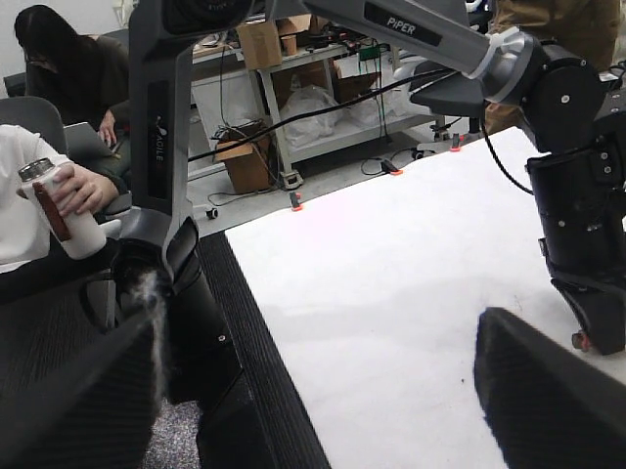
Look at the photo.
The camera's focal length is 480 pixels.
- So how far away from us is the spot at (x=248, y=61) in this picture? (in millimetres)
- ~2534 millimetres
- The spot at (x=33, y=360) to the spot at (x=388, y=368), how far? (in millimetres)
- ~435 millimetres
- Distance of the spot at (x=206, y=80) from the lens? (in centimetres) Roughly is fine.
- ~319 centimetres
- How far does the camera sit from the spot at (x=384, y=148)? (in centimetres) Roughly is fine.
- ~310 centimetres
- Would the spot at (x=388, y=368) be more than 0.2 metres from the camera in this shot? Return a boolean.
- True
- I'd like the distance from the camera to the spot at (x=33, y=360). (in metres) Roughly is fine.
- ~0.60 metres
